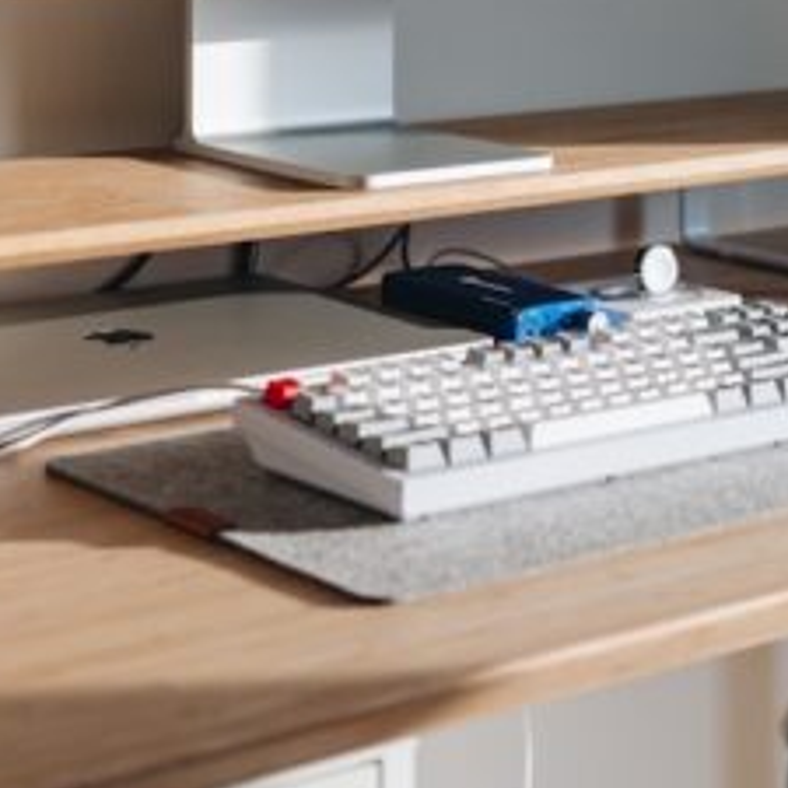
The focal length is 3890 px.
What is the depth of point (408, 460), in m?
1.813
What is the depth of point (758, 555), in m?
1.786
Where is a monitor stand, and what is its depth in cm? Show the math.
Location: (316, 85)
Edges: (190, 19), (548, 169)
Apparent size = sqrt((548 - 190)**2 + (169 - 19)**2) = 388 px
Real size ~ 21.8 cm
Distance = focal length * real size / apparent size = 3890 * 21.8 / 388 = 218.6 cm
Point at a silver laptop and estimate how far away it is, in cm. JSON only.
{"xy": [99, 358], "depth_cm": 206.6}
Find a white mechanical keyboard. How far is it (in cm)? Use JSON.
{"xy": [579, 401], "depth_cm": 189.7}
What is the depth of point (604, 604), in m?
1.723
